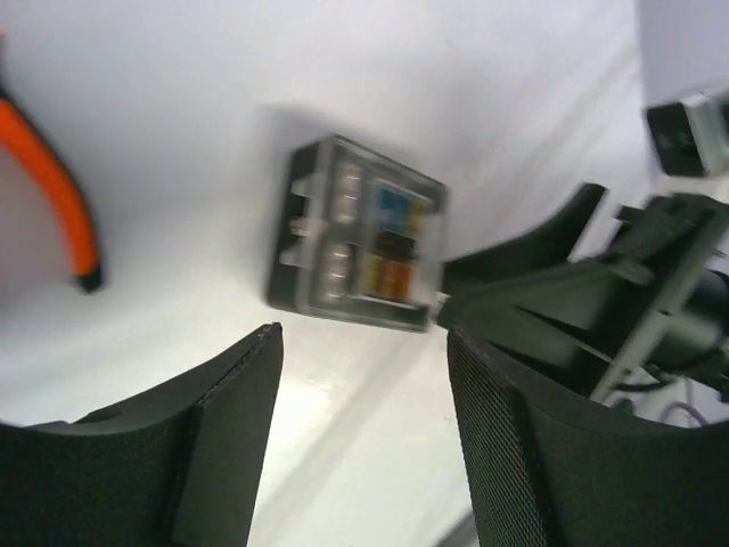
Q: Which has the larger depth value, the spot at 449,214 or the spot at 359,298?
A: the spot at 449,214
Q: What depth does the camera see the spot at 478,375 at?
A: roughly 10.9 centimeters
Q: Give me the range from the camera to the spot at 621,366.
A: roughly 19.1 centimeters
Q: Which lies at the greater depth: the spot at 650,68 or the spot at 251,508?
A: the spot at 650,68
